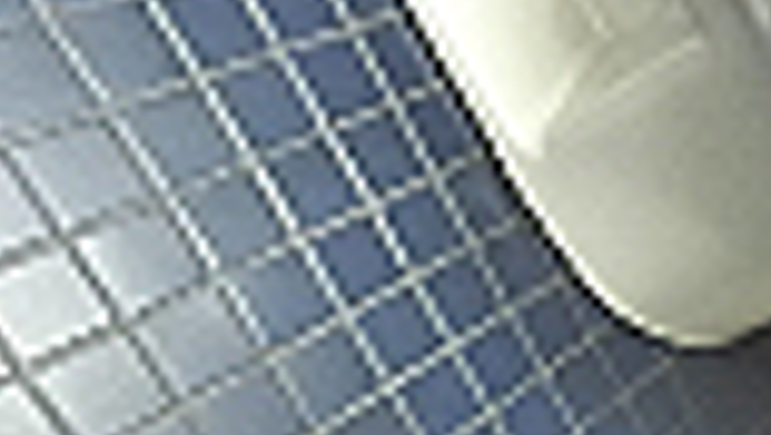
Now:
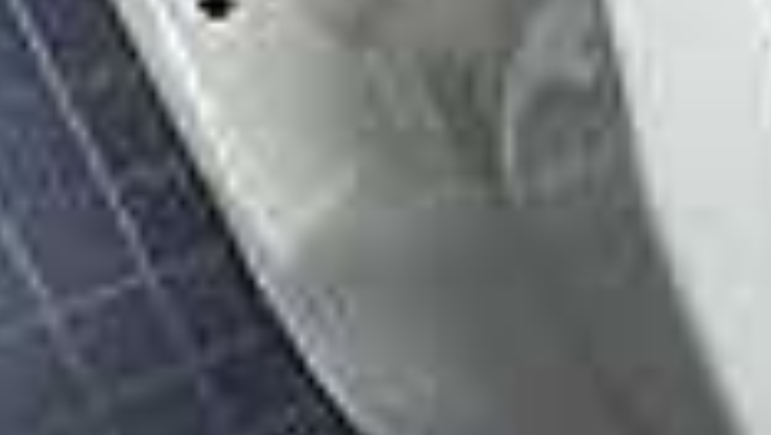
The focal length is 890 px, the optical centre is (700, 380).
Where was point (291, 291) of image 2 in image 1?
[543, 178]
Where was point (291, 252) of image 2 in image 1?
[537, 143]
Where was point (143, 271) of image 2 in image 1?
[426, 176]
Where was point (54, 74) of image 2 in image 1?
[346, 22]
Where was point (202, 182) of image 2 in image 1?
[458, 100]
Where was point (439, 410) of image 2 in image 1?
[672, 260]
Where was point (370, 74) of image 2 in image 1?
out of view
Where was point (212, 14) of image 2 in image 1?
out of view
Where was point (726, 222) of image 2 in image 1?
out of view
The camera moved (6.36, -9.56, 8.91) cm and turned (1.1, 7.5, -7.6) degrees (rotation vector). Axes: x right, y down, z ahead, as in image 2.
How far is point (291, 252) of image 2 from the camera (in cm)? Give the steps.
In image 1: (537, 143)
Lens distortion: small
Without the rotation = (537, 143) rotated by (-1.1, -7.5, 7.6) degrees = (448, 126)
Parallax in x = 448 - 291 = 157 px
Pixels from centre = 448 - 700 = -252 px
Depth = (focal length · move right - pixels from centre · move ahead) / parallax = (890 · 6.36 - (-252) · 8.91) / 157 = (5660.4 - (-2245.32)) / 157 = 7905.72 / 157 = 50.4 cm
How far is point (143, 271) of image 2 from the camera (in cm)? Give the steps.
In image 1: (426, 176)
Lens distortion: small
Without the rotation = (426, 176) rotated by (-1.1, -7.5, 7.6) degrees = (325, 141)
Parallax in x = 325 - 143 = 182 px
Pixels from centre = 325 - 700 = -375 px
Depth = (focal length · move right - pixels from centre · move ahead) / parallax = (890 · 6.36 - (-375) · 8.91) / 182 = (5660.4 - (-3341.25)) / 182 = 9001.65 / 182 = 49.5 cm
